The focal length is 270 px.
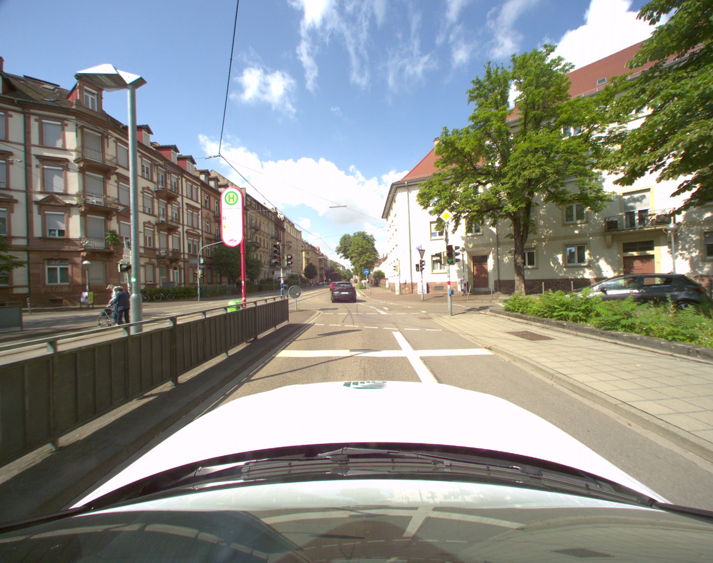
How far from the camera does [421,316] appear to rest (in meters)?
11.8

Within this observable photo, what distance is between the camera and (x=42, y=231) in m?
21.1

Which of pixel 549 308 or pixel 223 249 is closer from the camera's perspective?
pixel 549 308

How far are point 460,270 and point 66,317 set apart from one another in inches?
1053

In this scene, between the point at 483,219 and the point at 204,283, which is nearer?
the point at 483,219

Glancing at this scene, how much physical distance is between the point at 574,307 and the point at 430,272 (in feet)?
55.5

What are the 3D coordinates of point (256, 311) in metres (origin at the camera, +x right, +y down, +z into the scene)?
(-2.59, 0.78, 6.57)

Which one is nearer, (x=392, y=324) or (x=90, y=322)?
(x=392, y=324)

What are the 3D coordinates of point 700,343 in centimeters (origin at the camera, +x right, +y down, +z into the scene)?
(585, 109, 460)

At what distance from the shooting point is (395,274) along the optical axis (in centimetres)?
2900

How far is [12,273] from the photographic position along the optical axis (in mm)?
20372

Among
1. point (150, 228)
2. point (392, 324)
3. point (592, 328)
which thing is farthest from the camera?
point (150, 228)

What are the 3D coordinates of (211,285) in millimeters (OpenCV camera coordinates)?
(-18163, 698, 32381)

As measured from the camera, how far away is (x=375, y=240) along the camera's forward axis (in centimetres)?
6544

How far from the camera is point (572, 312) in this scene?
7.32m

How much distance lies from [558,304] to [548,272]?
14.5m

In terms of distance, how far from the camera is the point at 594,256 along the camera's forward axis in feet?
60.1

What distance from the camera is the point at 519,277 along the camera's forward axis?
58.7 feet

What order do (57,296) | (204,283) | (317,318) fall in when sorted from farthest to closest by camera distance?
1. (204,283)
2. (57,296)
3. (317,318)

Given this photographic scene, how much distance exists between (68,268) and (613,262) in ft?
134

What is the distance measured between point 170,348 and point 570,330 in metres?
8.61

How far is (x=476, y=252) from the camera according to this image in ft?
74.7

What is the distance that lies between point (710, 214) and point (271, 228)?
67788 millimetres
